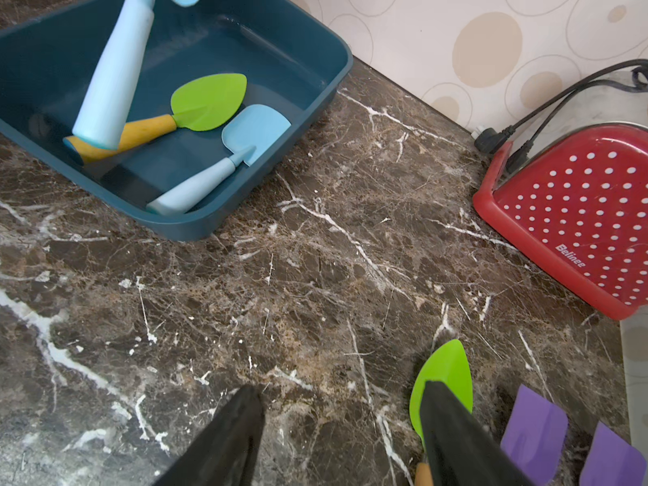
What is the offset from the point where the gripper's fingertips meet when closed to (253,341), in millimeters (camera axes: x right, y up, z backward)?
(-76, -41, -181)

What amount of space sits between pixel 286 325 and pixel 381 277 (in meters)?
0.126

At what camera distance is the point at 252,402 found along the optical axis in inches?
3.45

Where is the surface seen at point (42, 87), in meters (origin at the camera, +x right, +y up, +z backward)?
(-0.290, 0.151, -0.302)

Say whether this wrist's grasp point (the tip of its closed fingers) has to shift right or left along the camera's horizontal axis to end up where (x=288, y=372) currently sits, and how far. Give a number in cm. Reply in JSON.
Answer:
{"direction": "left", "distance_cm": 4.2}

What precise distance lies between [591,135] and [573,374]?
11.23 inches

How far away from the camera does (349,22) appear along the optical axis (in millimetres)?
505

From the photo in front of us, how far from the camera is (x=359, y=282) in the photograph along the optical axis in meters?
0.326

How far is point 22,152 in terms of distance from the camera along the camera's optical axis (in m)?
0.299

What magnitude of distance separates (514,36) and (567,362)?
0.458 m

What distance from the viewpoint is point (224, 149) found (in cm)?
34.8

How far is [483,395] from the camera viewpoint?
0.306 meters

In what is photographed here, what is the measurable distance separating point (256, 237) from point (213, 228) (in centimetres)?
5.4

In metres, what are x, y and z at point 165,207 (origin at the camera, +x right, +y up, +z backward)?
(-0.152, 0.032, -0.273)

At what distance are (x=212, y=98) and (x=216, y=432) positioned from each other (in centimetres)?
37.9

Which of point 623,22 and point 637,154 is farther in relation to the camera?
point 623,22

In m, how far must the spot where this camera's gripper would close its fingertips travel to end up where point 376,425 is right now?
0.217

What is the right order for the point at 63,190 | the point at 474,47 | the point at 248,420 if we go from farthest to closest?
1. the point at 474,47
2. the point at 63,190
3. the point at 248,420

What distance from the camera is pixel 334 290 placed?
1.034ft

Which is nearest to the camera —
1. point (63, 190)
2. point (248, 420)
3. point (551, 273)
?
point (248, 420)

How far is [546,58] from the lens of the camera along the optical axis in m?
0.403

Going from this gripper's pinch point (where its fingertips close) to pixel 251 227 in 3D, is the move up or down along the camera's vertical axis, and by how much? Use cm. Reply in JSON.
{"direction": "up", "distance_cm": 6.8}

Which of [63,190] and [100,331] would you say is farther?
[63,190]

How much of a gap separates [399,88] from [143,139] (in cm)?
41.6

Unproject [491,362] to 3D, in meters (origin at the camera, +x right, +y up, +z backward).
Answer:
(0.208, -0.138, -0.324)

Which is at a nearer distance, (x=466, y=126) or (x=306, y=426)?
(x=306, y=426)

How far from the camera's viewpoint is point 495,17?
402mm
